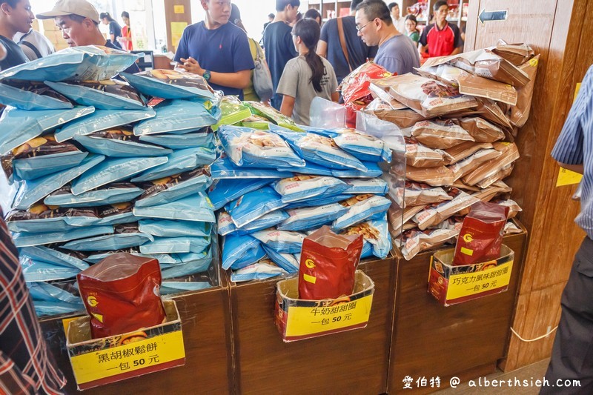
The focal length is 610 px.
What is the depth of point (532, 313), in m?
2.306
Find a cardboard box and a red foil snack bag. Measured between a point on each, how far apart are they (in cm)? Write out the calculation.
Cardboard box: pixel (124, 350), depth ≈ 154.9 cm
Red foil snack bag: pixel (121, 294), depth ≈ 147.9 cm
Difference across the image ≈ 15.5 cm
Depth difference = 154.9 − 147.9 = 7.0 cm
Distance = √(difference across the image² + depth difference²) = √(15.5² + 7.0²) = 17.0 cm
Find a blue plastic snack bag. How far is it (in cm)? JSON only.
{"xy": [58, 236], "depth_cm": 159.3}
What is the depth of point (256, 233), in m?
1.801
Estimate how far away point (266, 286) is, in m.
1.809
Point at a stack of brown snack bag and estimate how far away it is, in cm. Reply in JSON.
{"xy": [455, 138], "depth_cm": 197.7}
